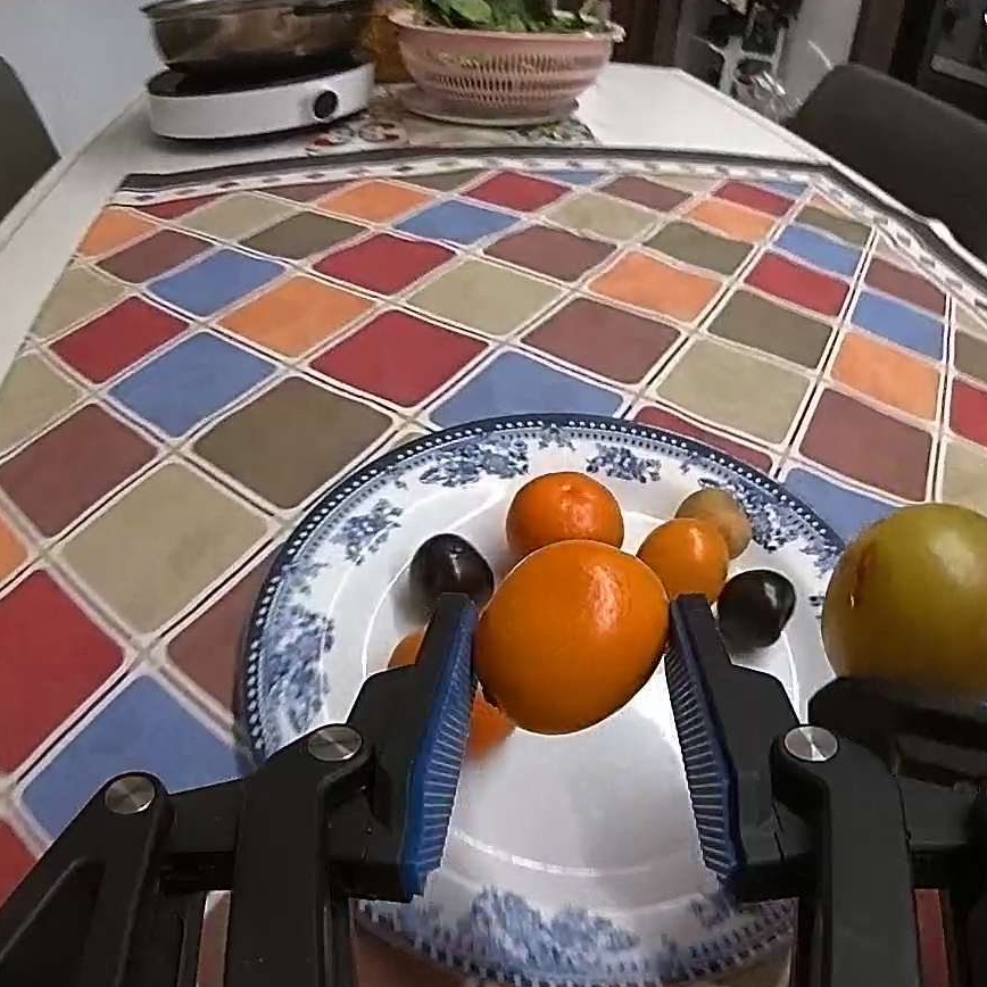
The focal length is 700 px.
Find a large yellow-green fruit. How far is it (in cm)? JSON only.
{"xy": [929, 599], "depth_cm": 11.0}
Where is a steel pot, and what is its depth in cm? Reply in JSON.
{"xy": [247, 30], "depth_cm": 51.5}
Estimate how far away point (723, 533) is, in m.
0.246
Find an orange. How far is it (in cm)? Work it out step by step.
Location: (575, 625)
Opposite edges: (513, 569), (630, 697)
Apparent size = sqrt((630 - 513)**2 + (697 - 569)**2) = 173 px
Physical size ~ 2.7 cm
Depth = focal length * physical size / apparent size = 700 * 2.7 / 173 = 10.9 cm
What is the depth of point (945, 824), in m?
0.065
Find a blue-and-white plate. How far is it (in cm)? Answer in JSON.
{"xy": [575, 882], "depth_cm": 16.1}
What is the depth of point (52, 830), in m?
0.144
